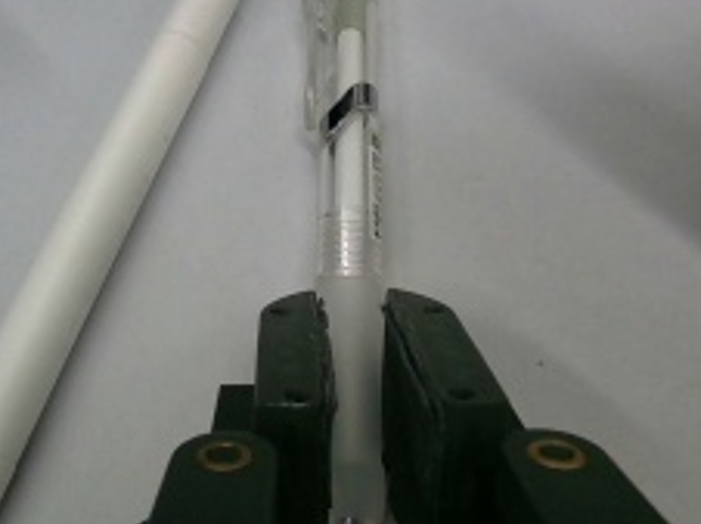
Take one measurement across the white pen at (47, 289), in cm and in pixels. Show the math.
Actual span: about 1.2 cm
Edges: (24, 278), (88, 311)
Span in the image = sqrt((88 - 24)^2 + (311 - 278)^2) = 72 px
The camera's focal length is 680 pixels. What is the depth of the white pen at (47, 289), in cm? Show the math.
Depth = focal length * actual span / span in the image = 680 * 1.2 / 72 = 11.3 cm
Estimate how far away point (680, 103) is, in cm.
13.3
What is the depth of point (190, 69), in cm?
14.0
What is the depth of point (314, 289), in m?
0.103
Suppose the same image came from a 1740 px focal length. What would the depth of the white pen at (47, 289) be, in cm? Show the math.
Depth = focal length * actual span / span in the image = 1740 * 1.2 / 72 = 29.0 cm
